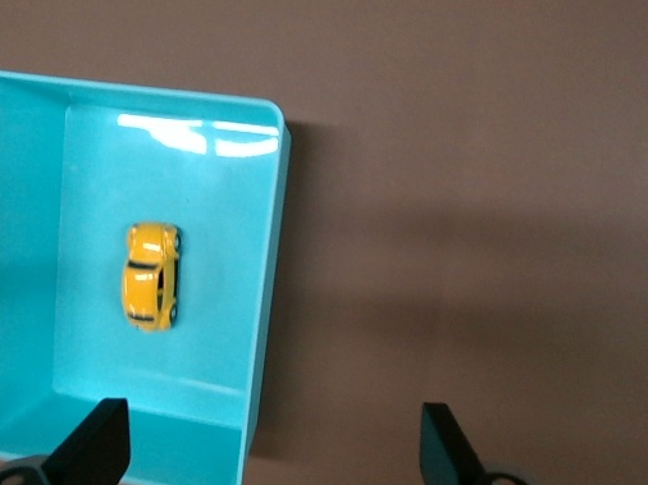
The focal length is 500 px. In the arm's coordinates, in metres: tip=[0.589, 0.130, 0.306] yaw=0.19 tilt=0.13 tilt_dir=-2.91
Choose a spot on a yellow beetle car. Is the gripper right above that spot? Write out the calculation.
Yellow beetle car: at (151, 269)
Spot straight below the gripper: (338, 278)
Gap right in the picture ≈ -0.168 m
Gap up in the picture ≈ 0.014 m
Picture right, in the arm's axes = (cos(yaw), sin(yaw)) = (cos(0.19), sin(0.19)) = (0.982, 0.189)
Picture up, in the arm's axes = (-sin(yaw), cos(yaw)) = (-0.189, 0.982)
Move = gap right * picture right + gap up * picture up = -0.168 * (0.982, 0.189) + 0.014 * (-0.189, 0.982) = (-0.168, -0.018) m
Goal = tip + move = (0.589, 0.130) + (-0.168, -0.018) = (0.421, 0.112) m
Length of the move = sqrt((-0.168)^2 + (-0.018)^2) = 0.169 m
Lined up (within 0.02 m)? 0.169 >= 0.02, so no
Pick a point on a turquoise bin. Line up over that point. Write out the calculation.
Turquoise bin: at (82, 160)
Spot straight below the gripper: (338, 278)
Gap right in the picture ≈ -0.246 m
Gap up in the picture ≈ 0.118 m
Picture right, in the arm's axes = (cos(yaw), sin(yaw)) = (cos(0.19), sin(0.19)) = (0.982, 0.189)
Picture up, in the arm's axes = (-sin(yaw), cos(yaw)) = (-0.189, 0.982)
Move = gap right * picture right + gap up * picture up = -0.246 * (0.982, 0.189) + 0.118 * (-0.189, 0.982) = (-0.264, 0.069) m
Goal = tip + move = (0.589, 0.130) + (-0.264, 0.069) = (0.325, 0.199) m
Length of the move = sqrt((-0.264)^2 + 0.069^2) = 0.273 m
Lined up already (within 0.02 m)? 0.273 >= 0.02, so no
